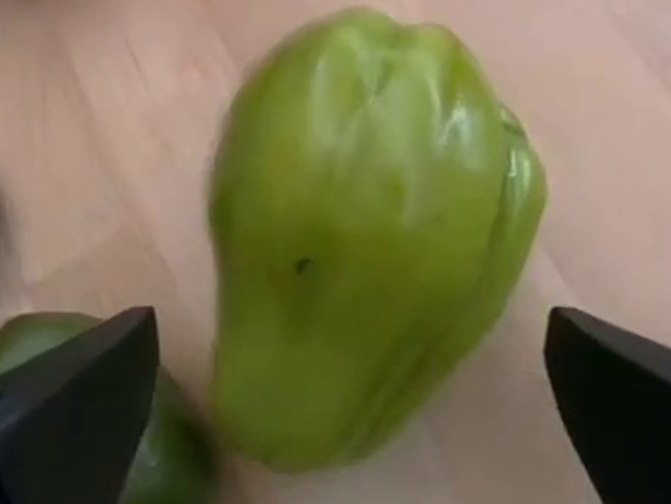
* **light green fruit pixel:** (370, 238)
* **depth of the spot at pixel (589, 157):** 157 mm
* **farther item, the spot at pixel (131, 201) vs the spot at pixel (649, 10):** the spot at pixel (131, 201)
